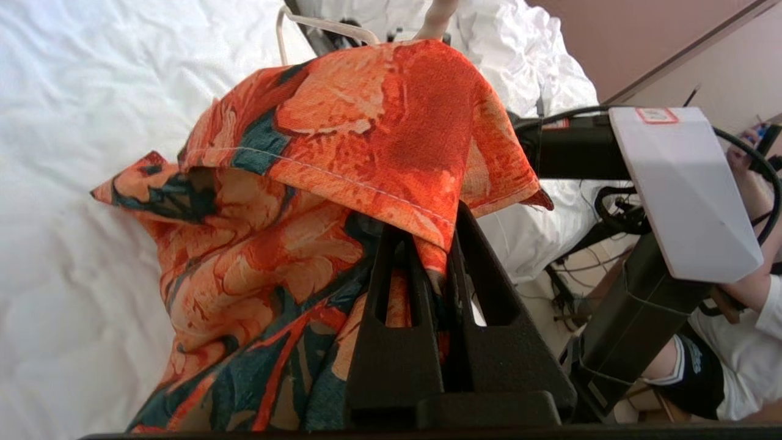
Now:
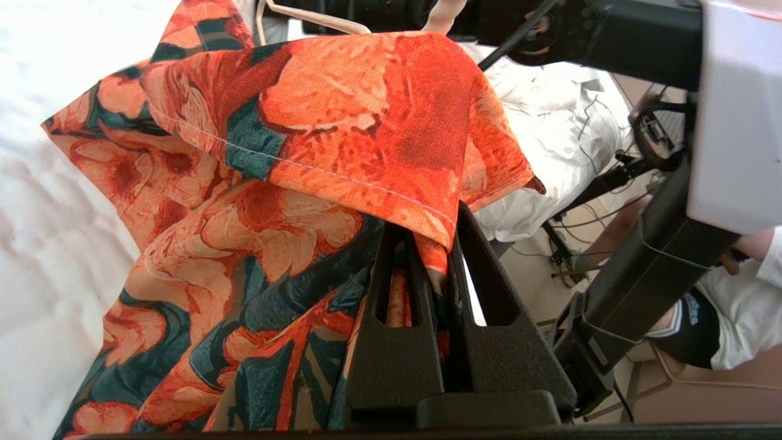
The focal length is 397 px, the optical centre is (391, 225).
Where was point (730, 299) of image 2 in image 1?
[731, 349]
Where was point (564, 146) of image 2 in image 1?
[566, 193]
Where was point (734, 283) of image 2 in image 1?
[733, 333]
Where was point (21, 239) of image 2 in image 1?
[78, 270]
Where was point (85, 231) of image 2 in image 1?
[132, 264]
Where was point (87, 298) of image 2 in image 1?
[130, 326]
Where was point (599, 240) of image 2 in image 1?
[600, 284]
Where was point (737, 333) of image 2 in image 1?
[740, 384]
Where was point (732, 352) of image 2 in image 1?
[738, 404]
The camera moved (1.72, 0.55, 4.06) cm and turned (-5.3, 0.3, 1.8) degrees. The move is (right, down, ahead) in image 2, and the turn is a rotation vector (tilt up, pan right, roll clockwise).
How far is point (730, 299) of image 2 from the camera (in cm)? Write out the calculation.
In image 1: (731, 349)
Lens distortion: small
Without the rotation = (731, 349) rotated by (5.3, -0.3, -1.8) degrees = (723, 299)
Disparity in x = 723 - 730 = -7 px, too small to triangulate
Depth by eye ≈ 111.8 cm
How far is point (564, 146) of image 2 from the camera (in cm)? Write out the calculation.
In image 1: (566, 193)
Lens distortion: small
Without the rotation = (566, 193) rotated by (5.3, -0.3, -1.8) degrees = (564, 150)
Disparity in y = 150 - 146 = 4 px, too small to triangulate
Depth by eye ≈ 112.7 cm
